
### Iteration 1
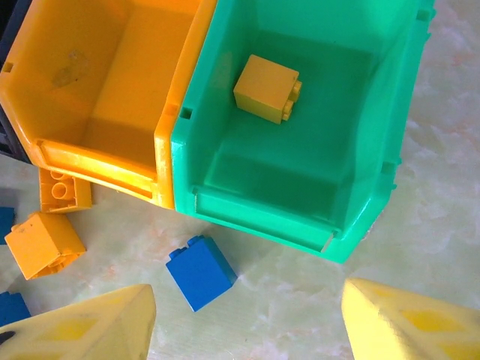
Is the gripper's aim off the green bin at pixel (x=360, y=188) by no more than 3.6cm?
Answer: no
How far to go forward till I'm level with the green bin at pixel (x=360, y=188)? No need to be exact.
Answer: About 8cm along the axis.
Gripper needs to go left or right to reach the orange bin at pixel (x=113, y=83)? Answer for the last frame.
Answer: Easy: left.

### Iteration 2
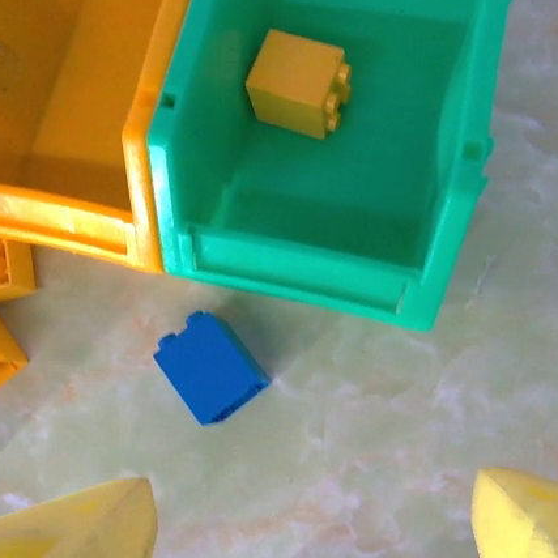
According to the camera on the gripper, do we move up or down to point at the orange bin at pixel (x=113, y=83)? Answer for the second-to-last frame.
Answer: It's up.
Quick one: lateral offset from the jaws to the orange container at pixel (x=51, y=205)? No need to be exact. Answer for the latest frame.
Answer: 12cm to the left or so.
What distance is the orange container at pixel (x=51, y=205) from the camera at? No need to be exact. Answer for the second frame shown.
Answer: The camera is 23cm from the orange container at pixel (x=51, y=205).
